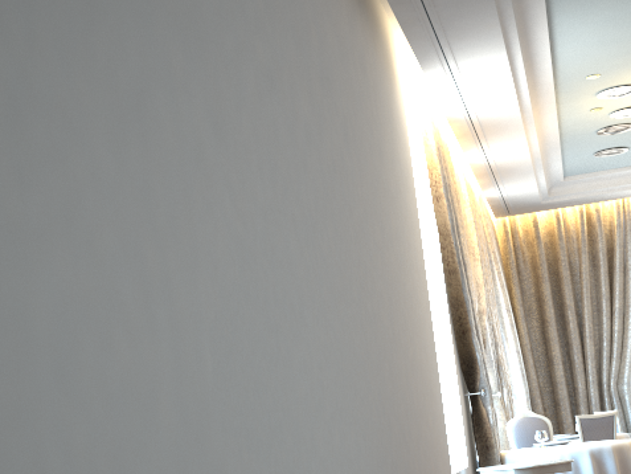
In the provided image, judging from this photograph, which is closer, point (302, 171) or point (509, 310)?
point (302, 171)

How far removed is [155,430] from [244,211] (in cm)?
143

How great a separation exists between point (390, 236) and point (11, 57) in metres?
5.69

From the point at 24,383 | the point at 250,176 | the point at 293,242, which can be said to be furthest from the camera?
the point at 293,242

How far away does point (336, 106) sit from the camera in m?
6.80

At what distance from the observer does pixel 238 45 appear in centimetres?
475

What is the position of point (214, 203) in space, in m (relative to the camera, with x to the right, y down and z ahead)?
(-0.35, -0.12, 4.07)

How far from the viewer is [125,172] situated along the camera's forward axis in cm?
324

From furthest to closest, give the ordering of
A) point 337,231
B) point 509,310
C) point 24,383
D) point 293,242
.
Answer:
point 509,310, point 337,231, point 293,242, point 24,383

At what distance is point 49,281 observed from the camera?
8.68ft

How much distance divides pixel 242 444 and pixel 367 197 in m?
3.63

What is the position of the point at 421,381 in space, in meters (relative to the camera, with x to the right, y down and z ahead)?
(0.77, 1.06, 8.63)

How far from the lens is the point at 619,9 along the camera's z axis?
9.80 meters

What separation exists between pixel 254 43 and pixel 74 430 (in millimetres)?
2713

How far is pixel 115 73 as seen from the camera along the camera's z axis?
329 cm

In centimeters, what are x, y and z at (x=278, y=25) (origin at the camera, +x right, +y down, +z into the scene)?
(-18, -98, 556)

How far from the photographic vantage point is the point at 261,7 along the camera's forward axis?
5261 millimetres

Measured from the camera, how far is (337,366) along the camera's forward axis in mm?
5730

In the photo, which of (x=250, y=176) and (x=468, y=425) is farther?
(x=468, y=425)

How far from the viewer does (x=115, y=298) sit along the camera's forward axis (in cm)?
302

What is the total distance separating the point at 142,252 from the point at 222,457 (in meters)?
0.81

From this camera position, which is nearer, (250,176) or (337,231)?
(250,176)

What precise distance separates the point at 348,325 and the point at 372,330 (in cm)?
72
